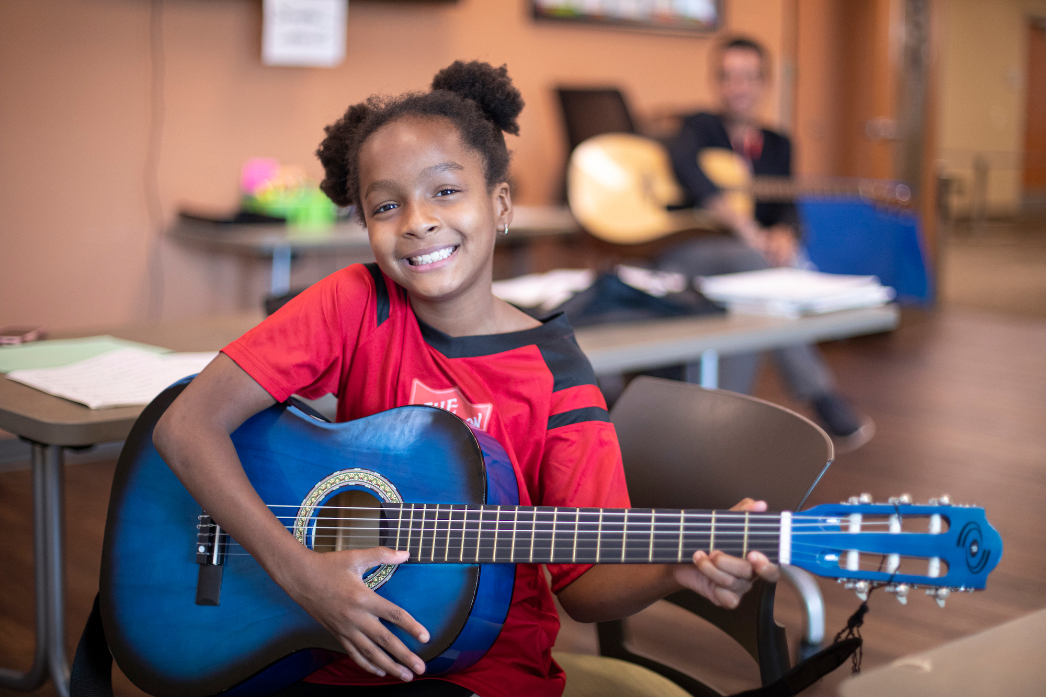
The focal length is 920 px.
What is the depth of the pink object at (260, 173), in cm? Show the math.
Opposite edges: (241, 172), (278, 172)
Actual size ≈ 14.9 cm
Size in pixels = 278 − 241 = 37 px
Distance = focal length × actual size ÷ size in pixels = 920 × 14.9 ÷ 37 = 370.5 cm
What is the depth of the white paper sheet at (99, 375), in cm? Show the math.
Opposite edges: (7, 374), (215, 356)
Actual size ≈ 33.8 cm
Size in pixels = √((215 − 7)² + (374 − 356)²) = 209 px
Distance = focal length × actual size ÷ size in pixels = 920 × 33.8 ÷ 209 = 148.8 cm
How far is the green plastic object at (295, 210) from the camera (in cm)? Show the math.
Opposite edges: (242, 207), (336, 207)
Actual size ≈ 35.6 cm
Size in pixels = 336 − 242 = 94 px
Distance = focal length × actual size ÷ size in pixels = 920 × 35.6 ÷ 94 = 348.4 cm
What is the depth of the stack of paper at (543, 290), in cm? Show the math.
Opposite edges: (492, 292), (595, 274)
Actual size ≈ 25.1 cm
Size in pixels = √((595 − 492)² + (292 − 274)²) = 105 px
Distance = focal length × actual size ÷ size in pixels = 920 × 25.1 ÷ 105 = 219.9 cm
